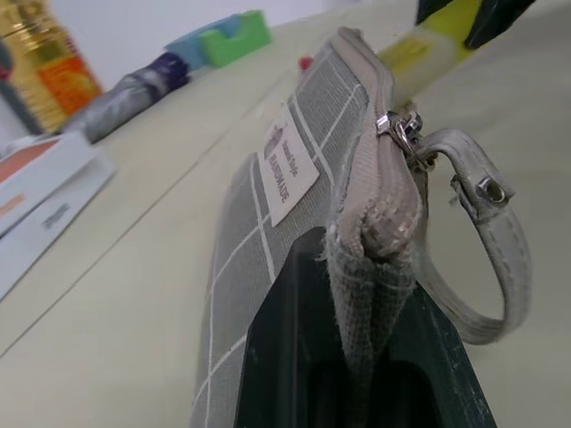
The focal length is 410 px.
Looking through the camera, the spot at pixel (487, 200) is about 7.0 cm away.
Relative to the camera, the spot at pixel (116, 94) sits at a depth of 51.9 cm.
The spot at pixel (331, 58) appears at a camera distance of 15.6 cm.
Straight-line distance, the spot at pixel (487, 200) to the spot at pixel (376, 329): 3.0 cm.
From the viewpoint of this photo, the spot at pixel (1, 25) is 48.6 cm away.
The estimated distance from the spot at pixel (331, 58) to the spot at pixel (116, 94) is 44.1 cm.
